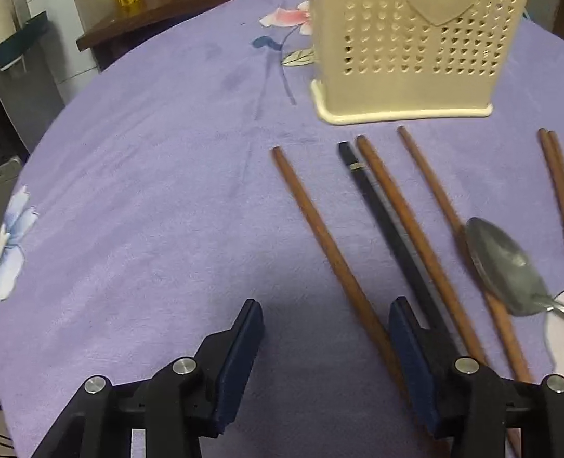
Q1. Okay, the cream perforated utensil holder located at 421,6 versus the purple floral tablecloth located at 143,188: which one's closer to the camera? Use a full sentence.
A1. Measured from the camera, the closer of the cream perforated utensil holder located at 421,6 and the purple floral tablecloth located at 143,188 is the cream perforated utensil holder.

Q2. Which lies at a shorter distance from the camera: the surface at 192,111 or the black chopstick located at 390,234? Use a full sentence.
A2. Of the two, the surface at 192,111 and the black chopstick located at 390,234, the one nearest the camera is the black chopstick located at 390,234.

Q3. From the camera, how far is the metal spoon located at 507,276? Use a full sentence.
A3. The metal spoon located at 507,276 sits 4.4 inches from the camera.

